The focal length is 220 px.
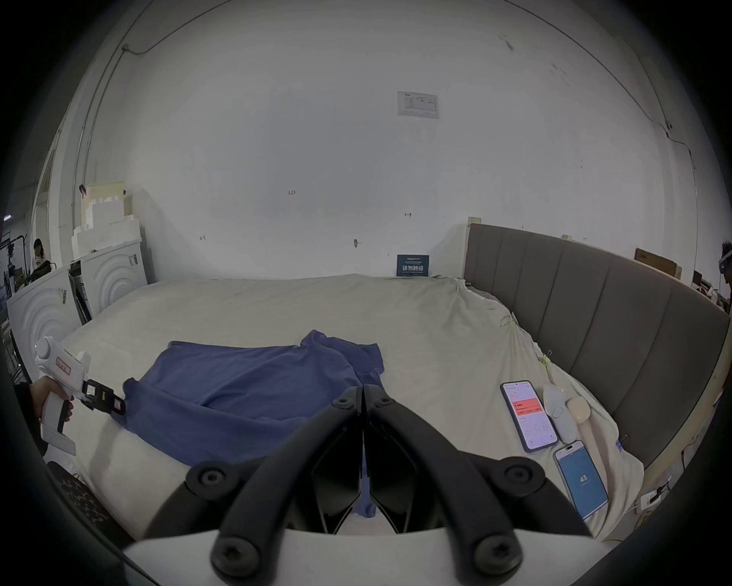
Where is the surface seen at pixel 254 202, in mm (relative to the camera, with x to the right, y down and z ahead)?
(-621, -504, 1033)

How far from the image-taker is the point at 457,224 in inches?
42.23

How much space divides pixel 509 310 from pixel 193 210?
68.22 inches

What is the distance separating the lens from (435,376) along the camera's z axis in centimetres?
42.1

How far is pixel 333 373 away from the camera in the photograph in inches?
15.99

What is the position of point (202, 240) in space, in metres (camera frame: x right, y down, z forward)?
(-1.045, -0.340, 1.096)

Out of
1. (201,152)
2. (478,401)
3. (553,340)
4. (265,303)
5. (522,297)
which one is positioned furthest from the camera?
(201,152)

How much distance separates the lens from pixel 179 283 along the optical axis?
1016mm

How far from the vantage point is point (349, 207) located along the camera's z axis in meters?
1.054

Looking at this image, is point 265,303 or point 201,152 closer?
point 265,303

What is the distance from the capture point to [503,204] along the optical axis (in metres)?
1.019

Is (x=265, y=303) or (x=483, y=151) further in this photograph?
(x=483, y=151)

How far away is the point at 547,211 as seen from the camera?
100.7 centimetres

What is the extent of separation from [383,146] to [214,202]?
102.1 cm

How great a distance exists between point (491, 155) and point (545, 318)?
3.249 ft

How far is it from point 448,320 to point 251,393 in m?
0.564

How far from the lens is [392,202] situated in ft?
3.423

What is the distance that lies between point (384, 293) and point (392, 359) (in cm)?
43.1

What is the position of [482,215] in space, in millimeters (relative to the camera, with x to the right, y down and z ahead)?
(647, -436, 1049)

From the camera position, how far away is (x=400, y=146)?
0.936 metres

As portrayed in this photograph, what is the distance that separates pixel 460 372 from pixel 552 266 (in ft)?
1.241

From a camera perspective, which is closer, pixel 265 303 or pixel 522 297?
pixel 522 297

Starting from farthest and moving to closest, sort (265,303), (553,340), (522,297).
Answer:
(265,303), (522,297), (553,340)
